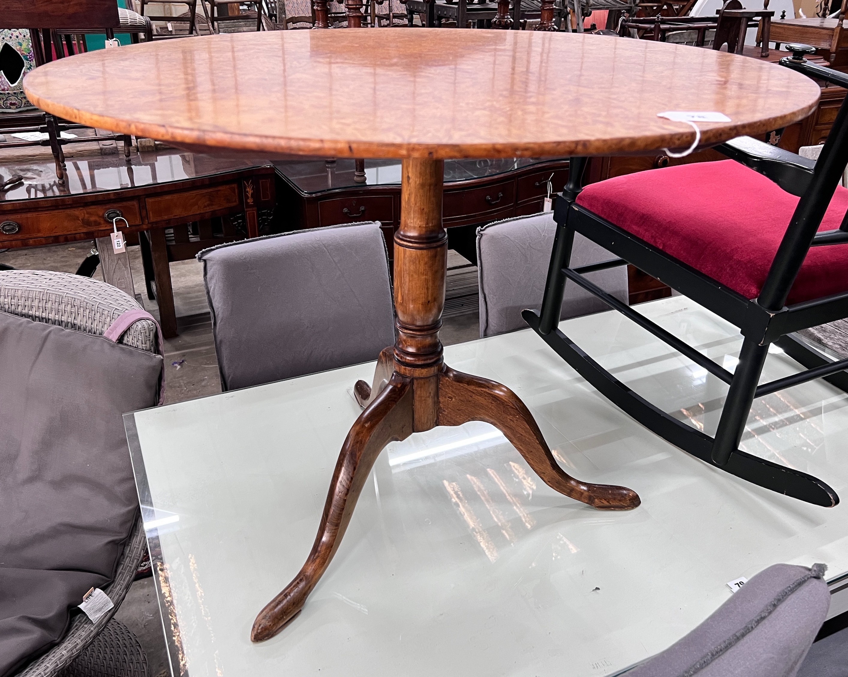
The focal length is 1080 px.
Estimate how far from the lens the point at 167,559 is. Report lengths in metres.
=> Around 1.58 m.
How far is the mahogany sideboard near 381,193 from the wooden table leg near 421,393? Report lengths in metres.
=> About 1.39 m apart.
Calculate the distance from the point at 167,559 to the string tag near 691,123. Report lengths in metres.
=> Around 0.95 m, point to point.
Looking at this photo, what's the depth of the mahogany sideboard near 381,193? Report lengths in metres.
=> I'd say 2.96 m.
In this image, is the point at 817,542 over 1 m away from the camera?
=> yes
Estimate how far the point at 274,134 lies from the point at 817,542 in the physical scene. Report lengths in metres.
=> Just about 1.03 m.
